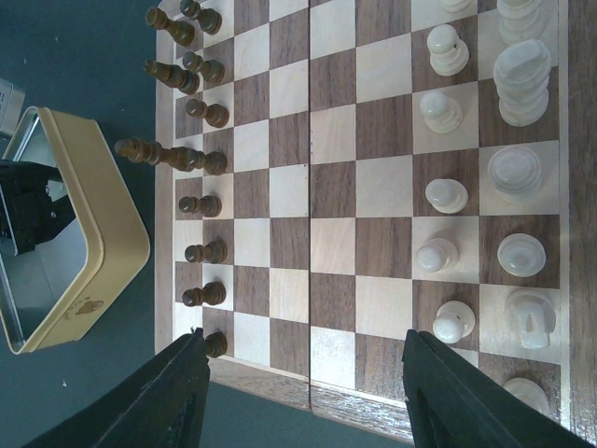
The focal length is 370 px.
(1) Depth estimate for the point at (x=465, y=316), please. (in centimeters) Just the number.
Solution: 15.6
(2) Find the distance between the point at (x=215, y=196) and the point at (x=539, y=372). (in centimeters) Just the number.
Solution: 20.3
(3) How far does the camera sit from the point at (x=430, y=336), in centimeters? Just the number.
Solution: 8.5
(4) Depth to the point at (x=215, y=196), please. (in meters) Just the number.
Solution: 0.251
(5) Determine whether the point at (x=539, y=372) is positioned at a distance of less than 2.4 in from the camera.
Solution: no
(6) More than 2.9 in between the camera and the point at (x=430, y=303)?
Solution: yes
